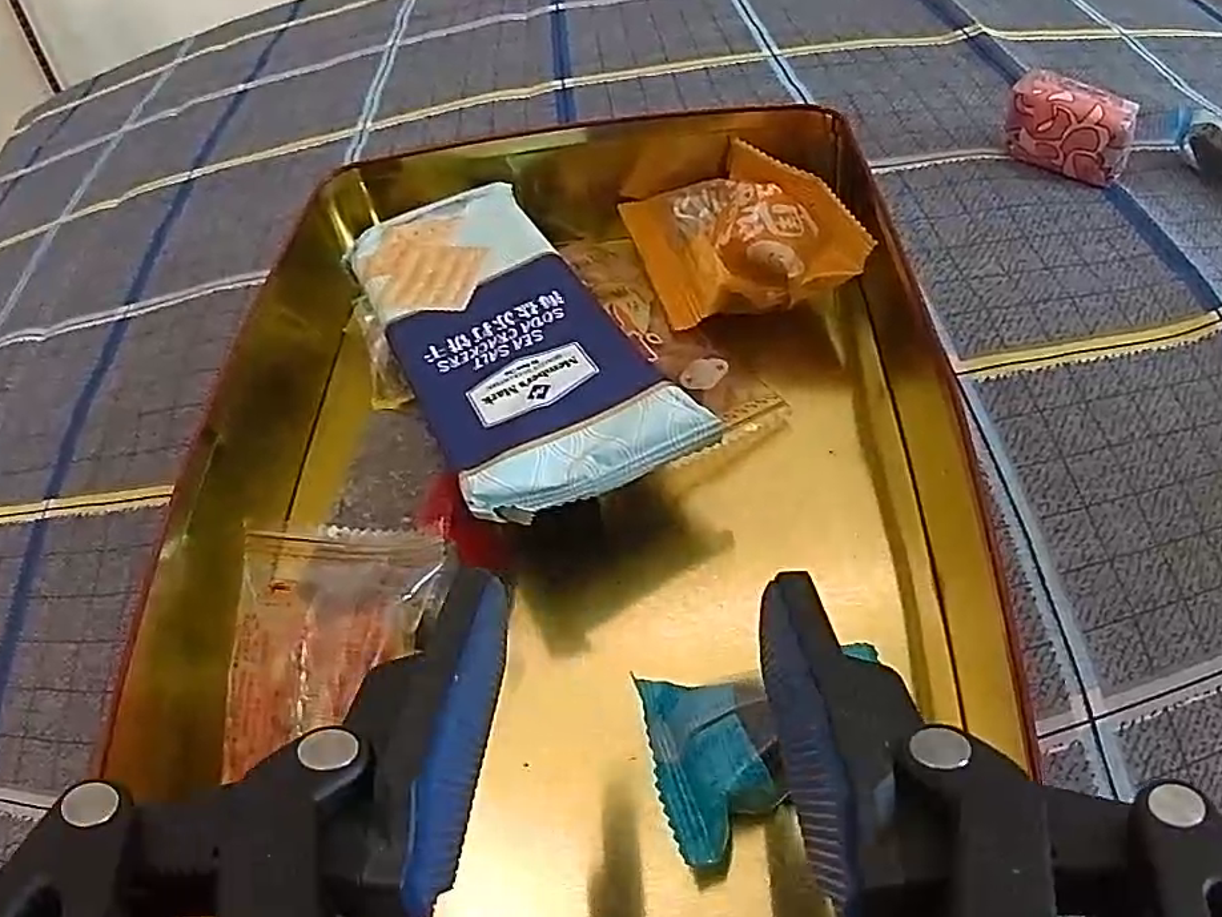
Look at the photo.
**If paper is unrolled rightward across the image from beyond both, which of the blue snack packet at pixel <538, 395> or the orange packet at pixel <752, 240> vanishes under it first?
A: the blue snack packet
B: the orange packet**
A

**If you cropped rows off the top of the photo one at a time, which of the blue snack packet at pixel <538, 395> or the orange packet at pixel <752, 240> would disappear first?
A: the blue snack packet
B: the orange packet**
B

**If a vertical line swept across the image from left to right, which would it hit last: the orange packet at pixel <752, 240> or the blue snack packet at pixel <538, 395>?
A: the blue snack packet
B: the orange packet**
B

